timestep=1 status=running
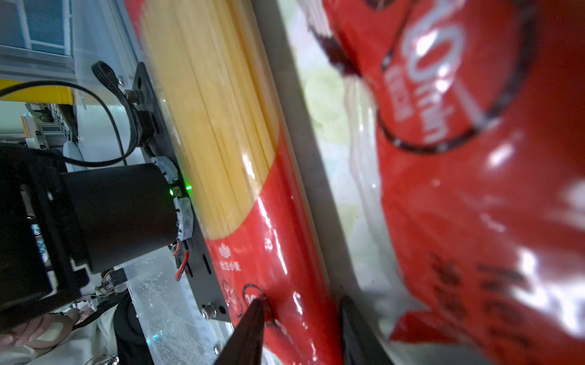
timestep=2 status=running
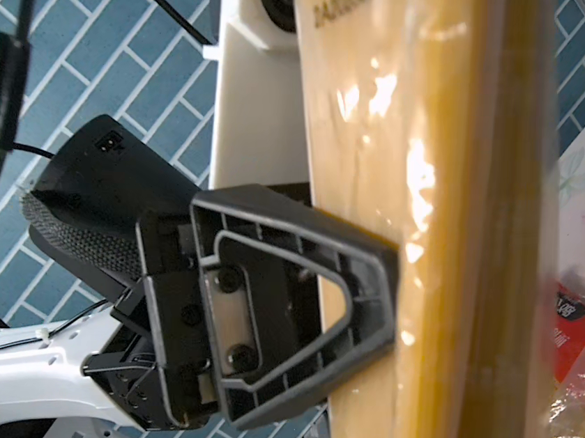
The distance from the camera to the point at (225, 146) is 6.3 inches.
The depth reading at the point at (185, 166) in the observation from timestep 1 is 4.3 inches.
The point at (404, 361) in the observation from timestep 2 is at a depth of 2.7 inches.
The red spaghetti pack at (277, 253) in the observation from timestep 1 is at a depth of 3.1 inches.
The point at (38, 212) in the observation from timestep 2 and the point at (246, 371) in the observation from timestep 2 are 4.7 inches apart.
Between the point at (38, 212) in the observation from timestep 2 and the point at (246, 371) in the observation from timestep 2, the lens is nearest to the point at (246, 371) in the observation from timestep 2.
